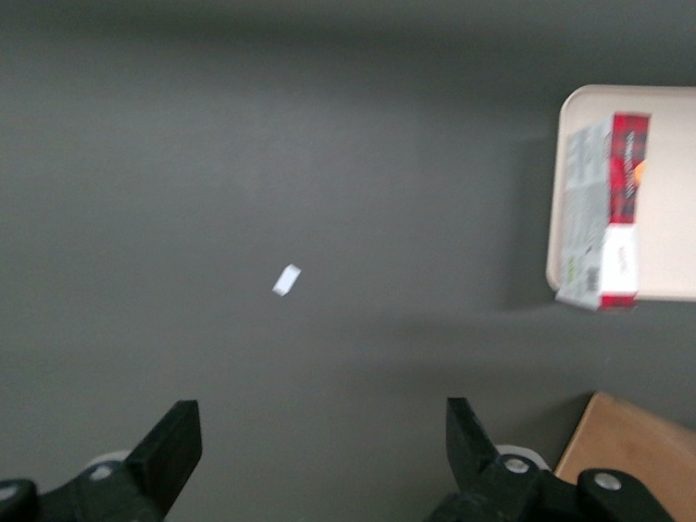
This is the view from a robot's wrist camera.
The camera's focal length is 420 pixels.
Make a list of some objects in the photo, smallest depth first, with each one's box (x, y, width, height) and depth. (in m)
1. red white box: [557, 112, 93, 198], 0.454 m
2. beige plastic tray: [547, 85, 149, 215], 0.549 m
3. small white paper piece: [273, 264, 28, 32], 0.567 m

